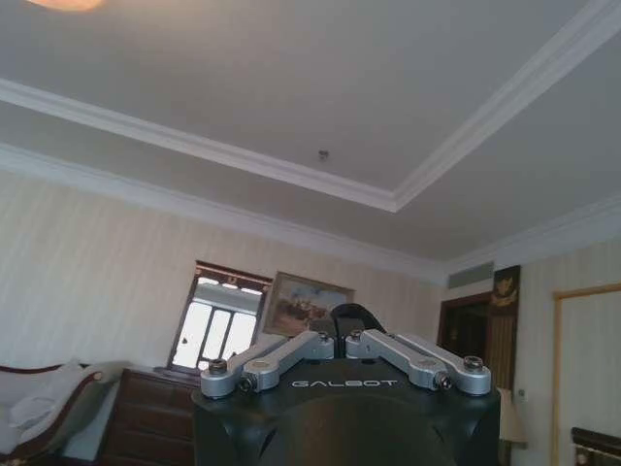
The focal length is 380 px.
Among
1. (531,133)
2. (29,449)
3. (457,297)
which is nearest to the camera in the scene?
(531,133)

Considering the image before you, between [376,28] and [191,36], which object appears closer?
[376,28]

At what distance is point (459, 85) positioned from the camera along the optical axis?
5.982 ft

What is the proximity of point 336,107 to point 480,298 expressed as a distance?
2100mm

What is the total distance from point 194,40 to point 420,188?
1.634m

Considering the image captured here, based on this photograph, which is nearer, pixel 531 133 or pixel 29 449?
pixel 531 133

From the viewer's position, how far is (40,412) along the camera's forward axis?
2.490 meters

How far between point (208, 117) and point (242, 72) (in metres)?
0.576

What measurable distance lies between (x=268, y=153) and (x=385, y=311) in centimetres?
195.1

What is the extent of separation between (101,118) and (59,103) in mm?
290

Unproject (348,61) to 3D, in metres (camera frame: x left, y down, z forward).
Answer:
(-0.175, -0.835, 1.820)

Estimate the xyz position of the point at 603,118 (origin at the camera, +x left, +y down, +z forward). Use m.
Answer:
(-1.265, -0.511, 1.650)

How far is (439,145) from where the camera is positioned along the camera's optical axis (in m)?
2.287

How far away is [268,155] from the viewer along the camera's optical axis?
2.831 metres

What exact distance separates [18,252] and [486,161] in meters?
3.683

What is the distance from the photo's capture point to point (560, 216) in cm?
252.8

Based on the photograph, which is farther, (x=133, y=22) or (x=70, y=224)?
(x=70, y=224)

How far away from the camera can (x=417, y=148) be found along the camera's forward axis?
2.364m

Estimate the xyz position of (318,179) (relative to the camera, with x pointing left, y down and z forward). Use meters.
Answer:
(-0.050, -0.438, 2.919)

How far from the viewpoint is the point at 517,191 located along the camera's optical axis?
7.721ft

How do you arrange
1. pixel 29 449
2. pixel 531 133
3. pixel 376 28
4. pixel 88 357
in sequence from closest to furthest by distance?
pixel 376 28 → pixel 531 133 → pixel 29 449 → pixel 88 357

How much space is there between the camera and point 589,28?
53.78 inches

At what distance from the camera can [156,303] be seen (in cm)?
335.1
